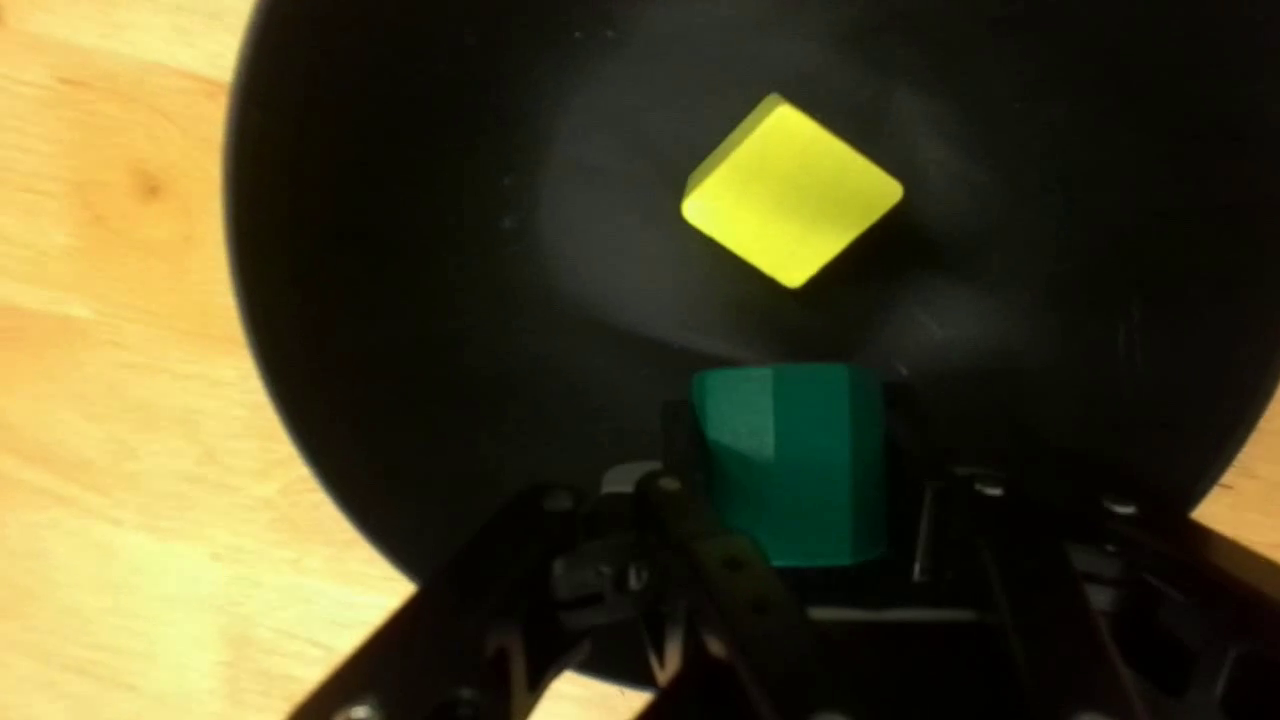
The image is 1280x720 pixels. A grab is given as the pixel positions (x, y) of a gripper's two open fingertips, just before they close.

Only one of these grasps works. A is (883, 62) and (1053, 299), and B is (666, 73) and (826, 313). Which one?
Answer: B

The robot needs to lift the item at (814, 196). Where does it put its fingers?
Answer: [[700, 90], [863, 251]]

